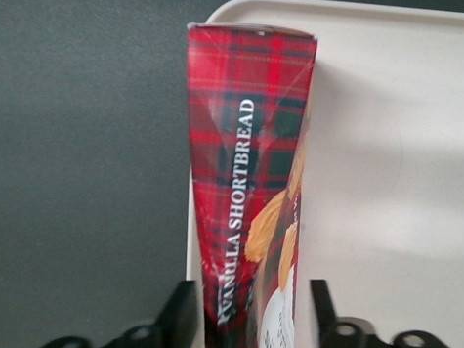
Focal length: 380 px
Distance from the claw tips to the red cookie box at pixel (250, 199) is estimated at 0.065 meters.
